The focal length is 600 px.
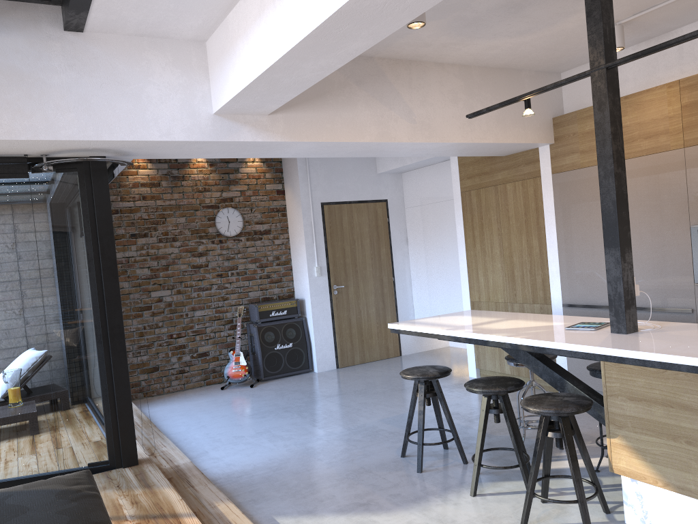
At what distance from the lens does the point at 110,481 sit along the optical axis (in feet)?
12.3

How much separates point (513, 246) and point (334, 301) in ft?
8.76

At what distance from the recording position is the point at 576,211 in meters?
5.14

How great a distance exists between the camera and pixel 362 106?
4.33 meters

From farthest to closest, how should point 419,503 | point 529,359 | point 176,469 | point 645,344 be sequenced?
point 176,469 → point 529,359 → point 419,503 → point 645,344

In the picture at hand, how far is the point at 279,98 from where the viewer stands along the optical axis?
11.7 ft

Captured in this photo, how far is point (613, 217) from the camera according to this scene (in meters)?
3.22

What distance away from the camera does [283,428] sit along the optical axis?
207 inches

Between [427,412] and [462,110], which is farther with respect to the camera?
[427,412]

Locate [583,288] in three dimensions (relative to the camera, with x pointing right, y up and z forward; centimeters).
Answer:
(200, -15, 515)

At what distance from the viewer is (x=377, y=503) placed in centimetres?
355

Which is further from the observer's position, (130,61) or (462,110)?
(462,110)

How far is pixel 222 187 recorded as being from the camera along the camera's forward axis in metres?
7.51

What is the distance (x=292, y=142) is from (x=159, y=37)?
3.41ft

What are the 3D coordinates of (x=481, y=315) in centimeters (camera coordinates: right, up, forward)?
(100, -33, 457)

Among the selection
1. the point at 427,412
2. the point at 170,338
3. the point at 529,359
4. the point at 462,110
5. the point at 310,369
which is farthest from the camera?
the point at 310,369

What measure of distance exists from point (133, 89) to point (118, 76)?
107 millimetres

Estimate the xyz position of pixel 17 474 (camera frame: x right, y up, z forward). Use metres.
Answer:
(-2.13, -1.31, 3.89)

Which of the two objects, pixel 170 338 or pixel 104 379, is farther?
pixel 170 338

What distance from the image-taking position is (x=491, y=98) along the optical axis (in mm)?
4923

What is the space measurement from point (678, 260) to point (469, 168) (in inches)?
94.1

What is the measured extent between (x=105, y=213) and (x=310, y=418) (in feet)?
8.63

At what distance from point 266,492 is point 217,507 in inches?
19.2
